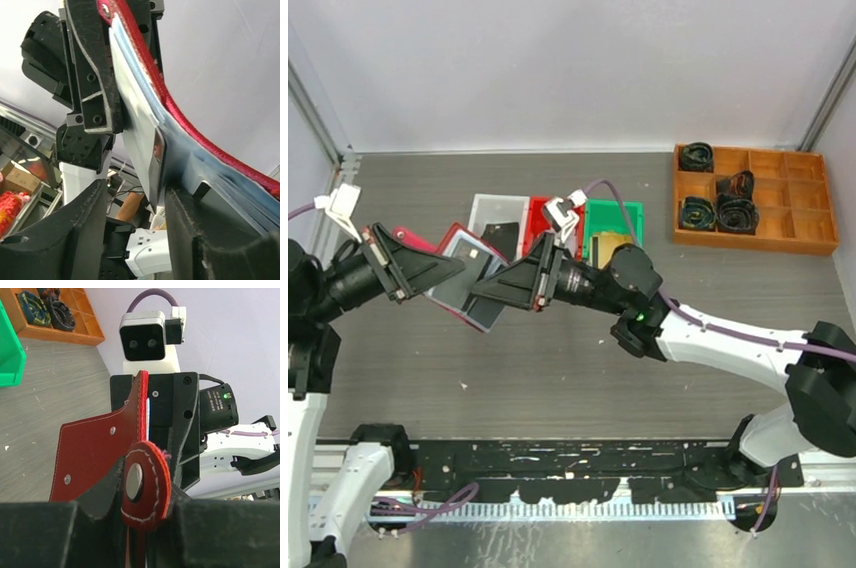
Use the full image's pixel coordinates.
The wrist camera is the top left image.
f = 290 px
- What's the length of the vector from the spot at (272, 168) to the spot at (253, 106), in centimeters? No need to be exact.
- roughly 18cm
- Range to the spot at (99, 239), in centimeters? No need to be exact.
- 12cm.
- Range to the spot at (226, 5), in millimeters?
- It's roughly 530mm from the lens.
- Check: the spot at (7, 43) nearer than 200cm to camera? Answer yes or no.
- yes
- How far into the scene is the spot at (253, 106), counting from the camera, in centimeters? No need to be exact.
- Roughly 63cm from the viewpoint.
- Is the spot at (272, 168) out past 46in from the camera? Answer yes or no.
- no
